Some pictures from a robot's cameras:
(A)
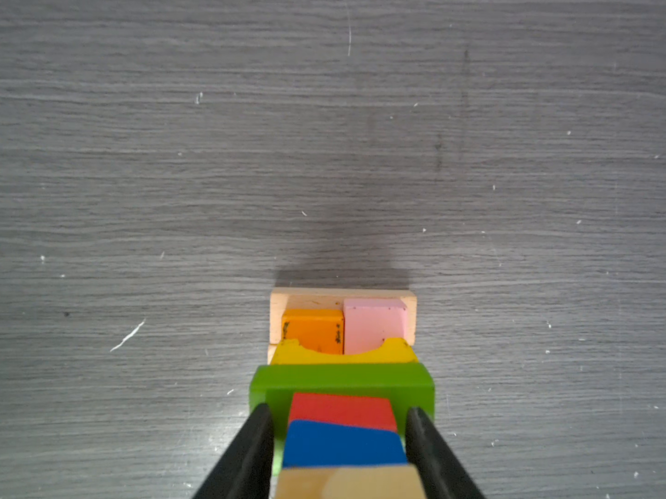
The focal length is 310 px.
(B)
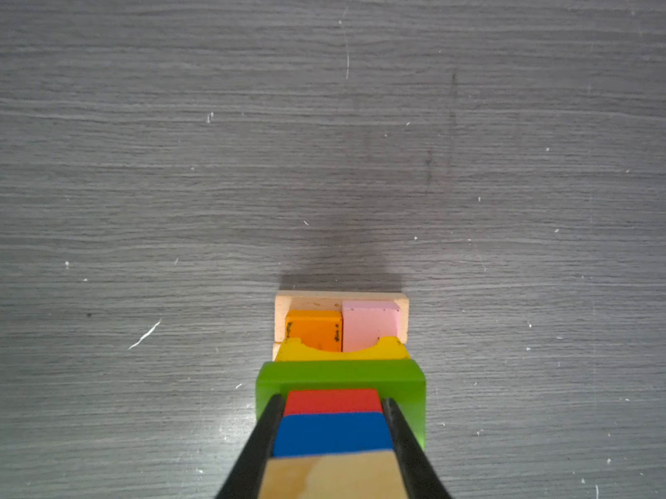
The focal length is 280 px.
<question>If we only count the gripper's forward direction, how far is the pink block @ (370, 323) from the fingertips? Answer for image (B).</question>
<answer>4.9 cm</answer>
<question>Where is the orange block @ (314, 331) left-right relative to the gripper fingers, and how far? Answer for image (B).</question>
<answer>left: 1.2 cm</answer>
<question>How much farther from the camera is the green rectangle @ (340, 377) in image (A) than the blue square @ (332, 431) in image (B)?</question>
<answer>2.8 cm</answer>
